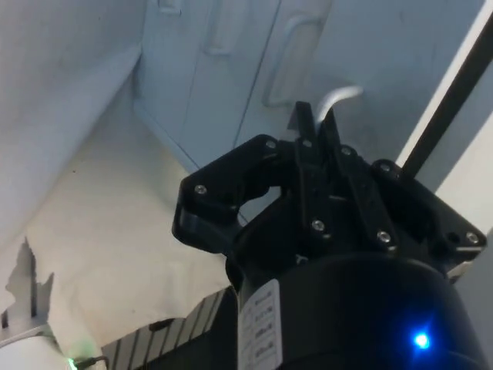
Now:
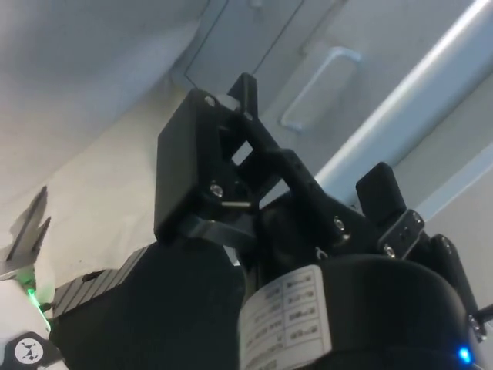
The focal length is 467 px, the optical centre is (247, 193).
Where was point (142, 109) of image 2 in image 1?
[117, 151]
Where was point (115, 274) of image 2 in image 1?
[193, 322]
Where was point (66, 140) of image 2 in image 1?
[21, 195]
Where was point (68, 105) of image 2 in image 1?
[5, 159]
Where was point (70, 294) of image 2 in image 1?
[142, 345]
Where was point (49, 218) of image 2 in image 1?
[52, 274]
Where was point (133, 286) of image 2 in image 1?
[220, 333]
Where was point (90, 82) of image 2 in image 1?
[20, 131]
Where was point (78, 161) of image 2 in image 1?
[61, 213]
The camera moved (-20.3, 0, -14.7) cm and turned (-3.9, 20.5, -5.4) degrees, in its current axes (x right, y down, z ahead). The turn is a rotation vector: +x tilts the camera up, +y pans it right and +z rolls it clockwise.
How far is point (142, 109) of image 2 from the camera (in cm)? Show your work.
Same point in image 1: (117, 151)
Lens distortion: small
Corrected for the turn = (117, 151) rotated by (3.9, -20.5, 5.4) degrees = (-88, 84)
Shift in x = -88 - 142 = -230 px
Pixels from centre = -88 - 247 = -335 px
Depth = (focal length * move right - pixels from centre * move ahead) / shift = (467 * (-20.3) - (-335) * (-14.7)) / (-230) = (-9480.1 - 4924.5) / (-230) = -14404.6 / (-230) = 62.6 cm
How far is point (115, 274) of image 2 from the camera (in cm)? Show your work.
Same point in image 1: (193, 322)
Lens distortion: small
Corrected for the turn = (193, 322) rotated by (3.9, -20.5, 5.4) degrees = (-1, 287)
Shift in x = -1 - 115 = -116 px
Pixels from centre = -1 - 247 = -248 px
Depth = (focal length * move right - pixels from centre * move ahead) / shift = (467 * (-20.3) - (-248) * (-14.7)) / (-116) = (-9480.1 - 3645.6) / (-116) = -13125.7 / (-116) = 113.2 cm
